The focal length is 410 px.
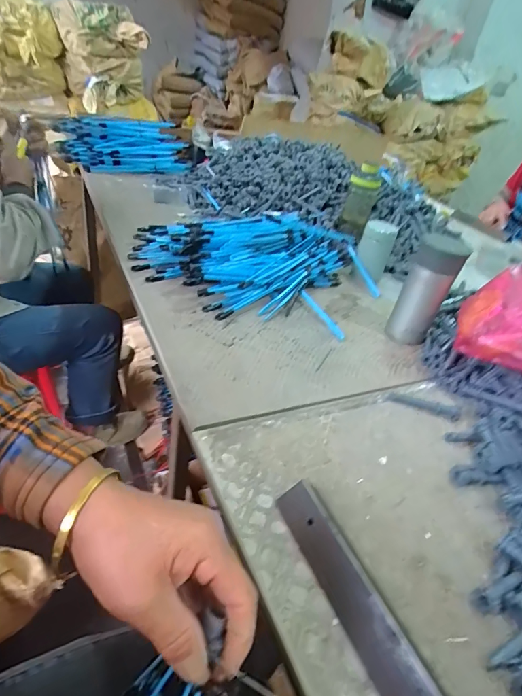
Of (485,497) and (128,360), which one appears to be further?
(128,360)

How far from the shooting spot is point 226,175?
1103 mm

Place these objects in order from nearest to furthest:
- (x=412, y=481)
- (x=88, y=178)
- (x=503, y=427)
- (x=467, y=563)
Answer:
(x=467, y=563) < (x=412, y=481) < (x=503, y=427) < (x=88, y=178)

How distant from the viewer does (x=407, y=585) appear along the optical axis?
36.0cm

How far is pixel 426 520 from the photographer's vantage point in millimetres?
412

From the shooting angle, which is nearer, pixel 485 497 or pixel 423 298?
pixel 485 497

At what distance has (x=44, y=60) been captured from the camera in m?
1.764

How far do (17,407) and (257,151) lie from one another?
1.105m

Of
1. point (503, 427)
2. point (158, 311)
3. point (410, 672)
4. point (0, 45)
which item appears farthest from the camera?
point (0, 45)

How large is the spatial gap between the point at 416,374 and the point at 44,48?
205.6cm

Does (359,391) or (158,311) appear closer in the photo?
(359,391)

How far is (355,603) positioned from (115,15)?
213.1 cm

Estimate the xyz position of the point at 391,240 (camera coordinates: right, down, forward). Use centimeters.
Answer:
(26.4, -21.7, 82.9)

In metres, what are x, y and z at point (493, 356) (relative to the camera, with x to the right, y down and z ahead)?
(0.332, 0.012, 0.588)

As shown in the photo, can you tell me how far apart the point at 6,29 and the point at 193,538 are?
2.101 m

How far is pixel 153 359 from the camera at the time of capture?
135.4 cm

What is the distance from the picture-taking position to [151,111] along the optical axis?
6.969 ft

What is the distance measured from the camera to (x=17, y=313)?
0.849 m

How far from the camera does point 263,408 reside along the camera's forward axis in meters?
0.499

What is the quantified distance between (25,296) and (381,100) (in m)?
2.332

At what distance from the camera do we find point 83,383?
3.315 ft

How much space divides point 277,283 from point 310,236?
16.8 cm

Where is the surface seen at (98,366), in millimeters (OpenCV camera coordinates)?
(-396, 44, 1003)
